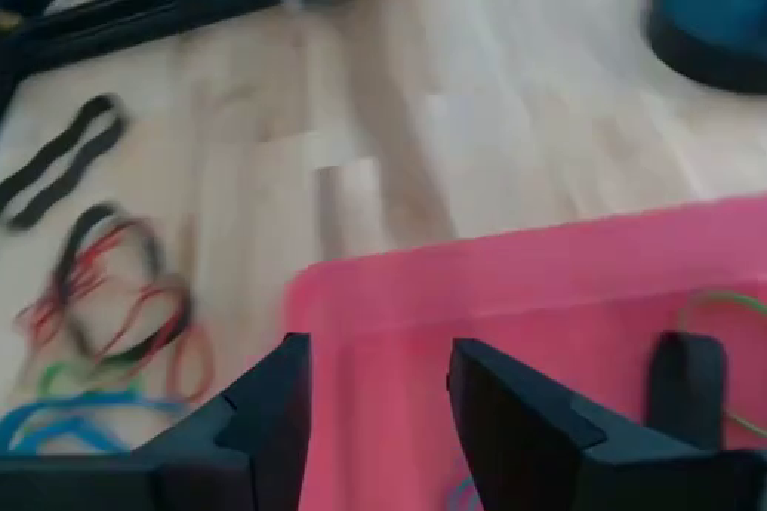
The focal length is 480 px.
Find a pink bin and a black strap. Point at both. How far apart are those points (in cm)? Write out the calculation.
Pink bin: pixel (566, 294), depth: about 25.1 cm
Black strap: pixel (102, 104), depth: about 44.5 cm
Difference in the image plane: about 37.8 cm
Depth difference = 44.5 - 25.1 = 19.4 cm
Total distance = sqrt(difference in the image plane^2 + depth difference^2) = sqrt(37.8^2 + 19.4^2) = 42.5 cm
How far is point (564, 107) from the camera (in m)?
0.323
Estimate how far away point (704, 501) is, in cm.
4.0
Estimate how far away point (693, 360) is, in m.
0.203
